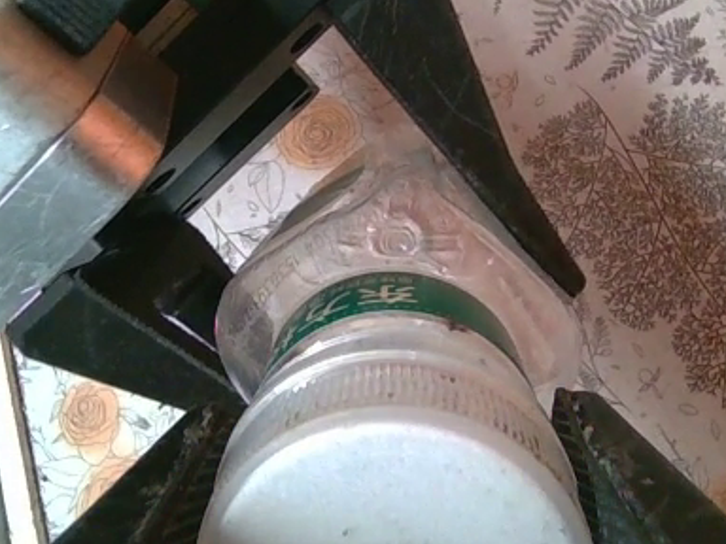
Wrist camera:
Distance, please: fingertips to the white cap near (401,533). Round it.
3cm
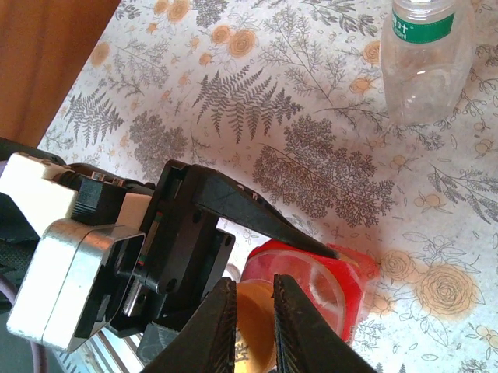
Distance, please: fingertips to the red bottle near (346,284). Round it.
6cm
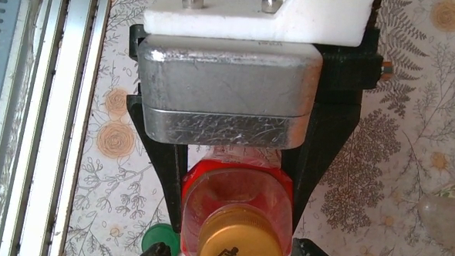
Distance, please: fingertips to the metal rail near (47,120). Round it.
29cm
